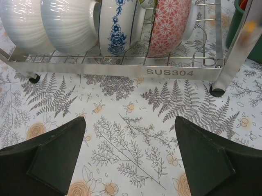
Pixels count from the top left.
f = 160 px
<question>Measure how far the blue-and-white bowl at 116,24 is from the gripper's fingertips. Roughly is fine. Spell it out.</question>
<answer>One hundred thirty-eight millimetres.</answer>
